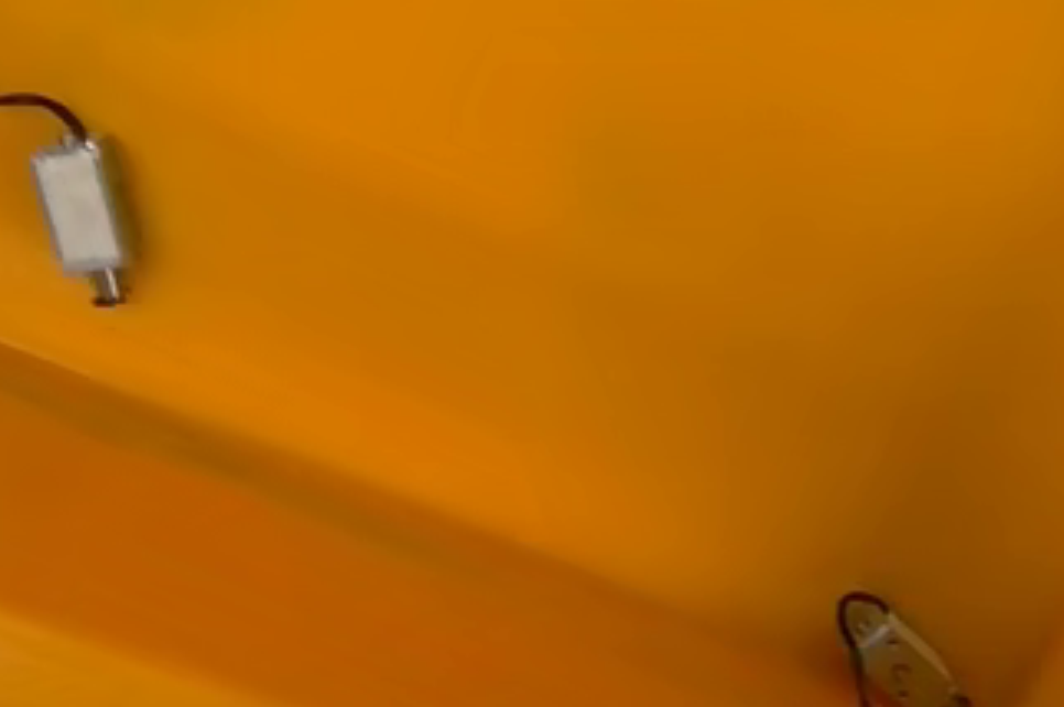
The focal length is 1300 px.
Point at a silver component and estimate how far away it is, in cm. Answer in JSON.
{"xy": [77, 193], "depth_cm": 20.7}
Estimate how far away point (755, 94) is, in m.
0.22
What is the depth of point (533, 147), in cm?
22.1
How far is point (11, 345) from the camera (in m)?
0.22
